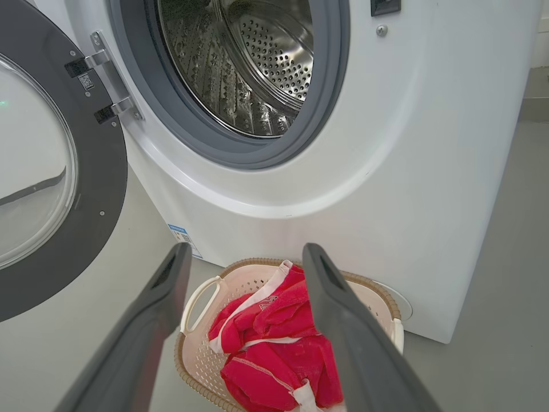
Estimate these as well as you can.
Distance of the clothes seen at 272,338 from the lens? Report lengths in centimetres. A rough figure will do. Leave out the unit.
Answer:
40
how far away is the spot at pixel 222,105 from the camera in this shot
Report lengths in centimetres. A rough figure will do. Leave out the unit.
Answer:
53
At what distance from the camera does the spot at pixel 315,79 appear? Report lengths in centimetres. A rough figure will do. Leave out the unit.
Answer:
28
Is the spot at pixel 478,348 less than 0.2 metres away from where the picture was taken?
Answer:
No.
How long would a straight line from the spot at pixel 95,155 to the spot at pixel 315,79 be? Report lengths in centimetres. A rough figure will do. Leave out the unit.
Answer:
35
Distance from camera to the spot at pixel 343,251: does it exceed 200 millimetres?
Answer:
Yes.
